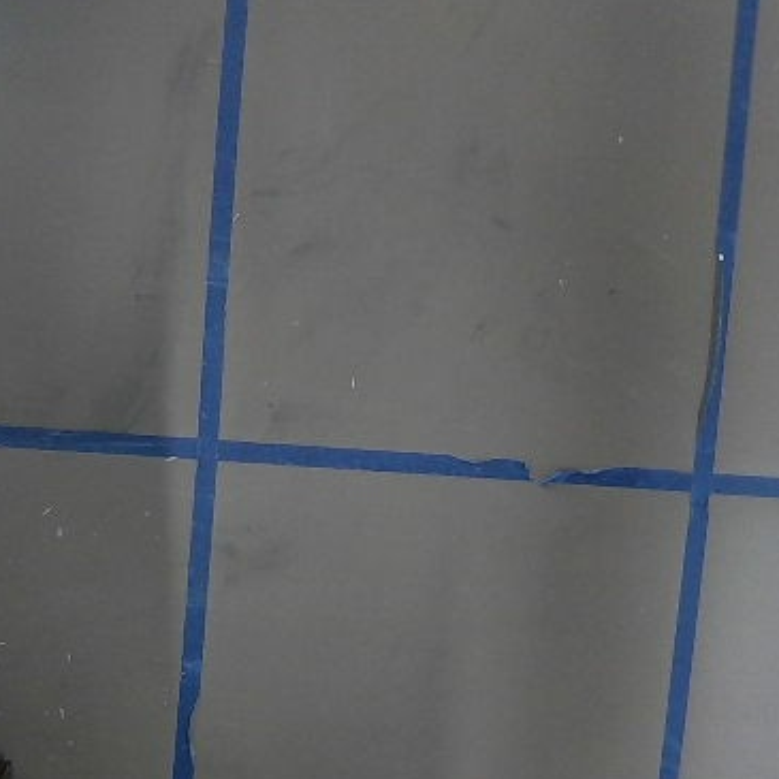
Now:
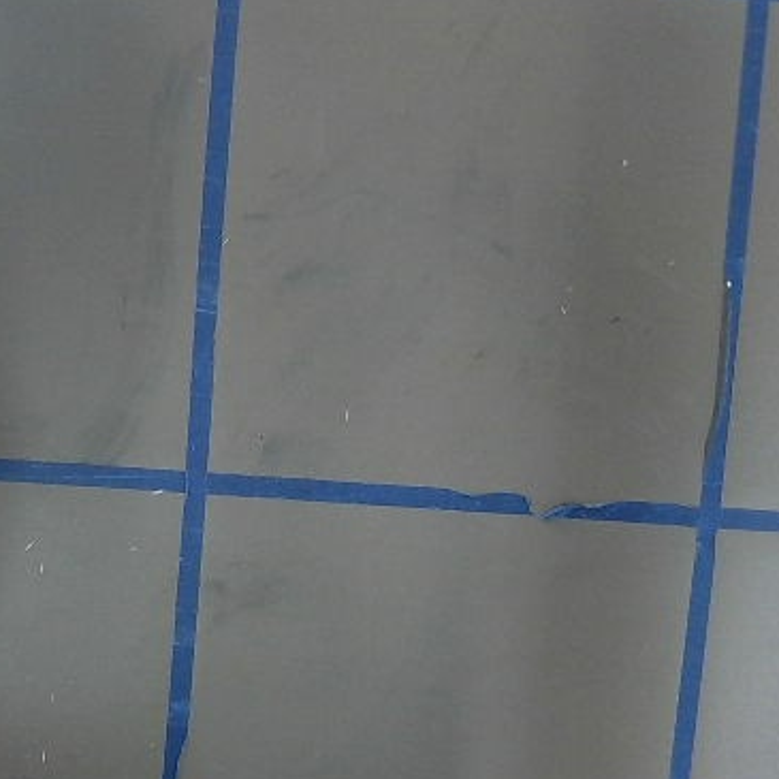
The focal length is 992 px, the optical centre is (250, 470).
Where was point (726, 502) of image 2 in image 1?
[719, 468]
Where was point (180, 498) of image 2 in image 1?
[192, 464]
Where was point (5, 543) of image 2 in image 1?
[24, 508]
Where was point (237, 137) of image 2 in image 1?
[247, 117]
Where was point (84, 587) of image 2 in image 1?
[100, 551]
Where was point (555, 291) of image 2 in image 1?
[554, 264]
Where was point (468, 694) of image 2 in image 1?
[470, 654]
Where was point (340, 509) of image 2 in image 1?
[346, 475]
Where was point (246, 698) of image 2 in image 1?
[256, 658]
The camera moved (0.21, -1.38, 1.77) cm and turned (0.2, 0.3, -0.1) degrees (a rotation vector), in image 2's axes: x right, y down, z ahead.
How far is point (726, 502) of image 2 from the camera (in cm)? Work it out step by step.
In image 1: (719, 468)
Lens distortion: small
Corrected for the turn = (719, 468) rotated by (-0.2, -0.3, 0.1) degrees = (713, 472)
Parallax in y = 472 − 502 = -30 px
Pixels from centre = 472 − 470 = 2 px
Depth = (focal length × move down − pixels from centre × move ahead) ÷ parallax = (992 × (-1.38) − 2 × 1.77) ÷ (-30) = (-1368.96 − 3.54) ÷ (-30) = -1372.5 ÷ (-30) = 45.8 cm
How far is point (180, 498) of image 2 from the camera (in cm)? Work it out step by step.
In image 1: (192, 464)
Lens distortion: small
Corrected for the turn = (192, 464) rotated by (-0.2, -0.3, 0.1) degrees = (187, 467)
Parallax in y = 467 − 498 = -31 px
Pixels from centre = 467 − 470 = -3 px
Depth = (focal length × move down − pixels from centre × move ahead) ÷ parallax = (992 × (-1.38) − (-3) × 1.77) ÷ (-31) = (-1368.96 − (-5.31)) ÷ (-31) = -1363.65 ÷ (-31) = 44.0 cm
